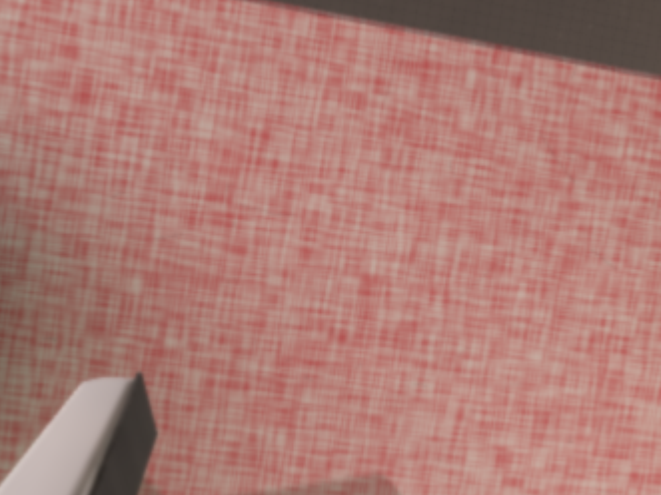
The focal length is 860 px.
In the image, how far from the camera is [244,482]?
0.966 feet

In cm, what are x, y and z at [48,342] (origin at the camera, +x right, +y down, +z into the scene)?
(-8.7, 2.9, 28.6)

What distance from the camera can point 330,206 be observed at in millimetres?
283

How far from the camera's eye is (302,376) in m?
0.291

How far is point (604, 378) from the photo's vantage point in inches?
11.60

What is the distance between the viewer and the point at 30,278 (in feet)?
0.929

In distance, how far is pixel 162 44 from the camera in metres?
0.275

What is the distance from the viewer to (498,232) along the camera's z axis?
0.939 feet

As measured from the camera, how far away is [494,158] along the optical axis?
0.928 feet

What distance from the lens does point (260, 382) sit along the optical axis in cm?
29.0
